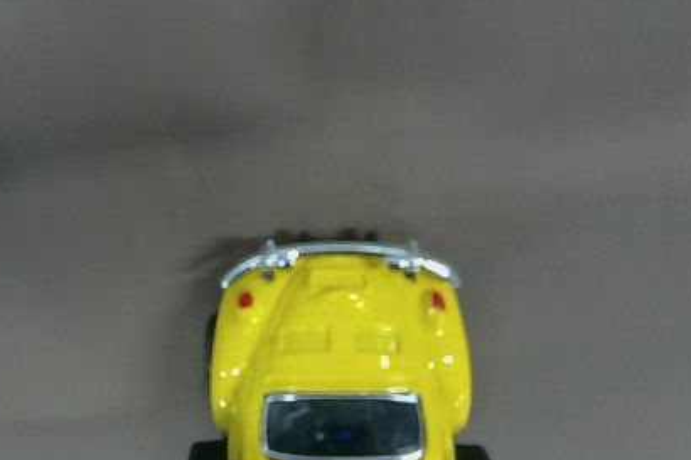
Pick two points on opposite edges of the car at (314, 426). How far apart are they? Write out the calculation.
Real size ≈ 4.1 cm
Edges: (218, 426), (462, 426)
Size in the image = 462 - 218 = 244 px
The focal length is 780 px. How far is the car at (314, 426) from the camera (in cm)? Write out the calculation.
Depth = focal length · real size / size in the image = 780 · 4.1 / 244 = 13.1 cm
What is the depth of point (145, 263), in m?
0.148
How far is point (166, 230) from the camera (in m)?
0.145
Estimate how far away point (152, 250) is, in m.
0.147
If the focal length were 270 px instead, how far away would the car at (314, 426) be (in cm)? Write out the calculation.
Depth = focal length · real size / size in the image = 270 · 4.1 / 244 = 4.5 cm
